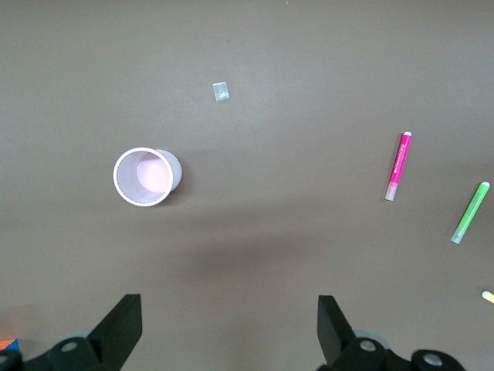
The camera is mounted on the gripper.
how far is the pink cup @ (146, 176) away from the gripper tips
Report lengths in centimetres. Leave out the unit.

42.7

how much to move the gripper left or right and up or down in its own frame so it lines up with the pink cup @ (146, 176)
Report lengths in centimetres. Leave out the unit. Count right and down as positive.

[-17.8, -5.1]

